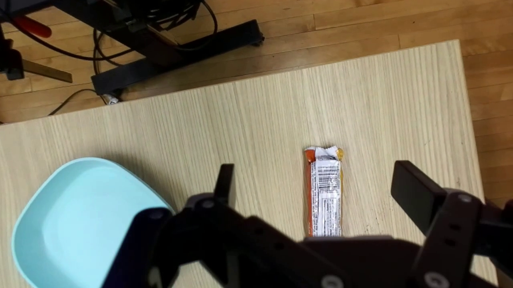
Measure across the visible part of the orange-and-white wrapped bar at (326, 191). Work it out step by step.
Real size ~ 4.1 cm
Endpoints: (306, 191), (341, 191)
Apparent size = 341 - 306 = 35 px
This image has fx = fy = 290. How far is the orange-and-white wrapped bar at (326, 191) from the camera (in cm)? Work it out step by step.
Depth = focal length * real size / apparent size = 290 * 4.1 / 35 = 34.0 cm
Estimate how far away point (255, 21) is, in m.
1.005
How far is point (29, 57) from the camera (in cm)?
110.2
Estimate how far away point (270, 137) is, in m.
0.370
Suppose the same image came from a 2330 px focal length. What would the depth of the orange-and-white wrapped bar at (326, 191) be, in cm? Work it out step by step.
Depth = focal length * real size / apparent size = 2330 * 4.1 / 35 = 272.9 cm
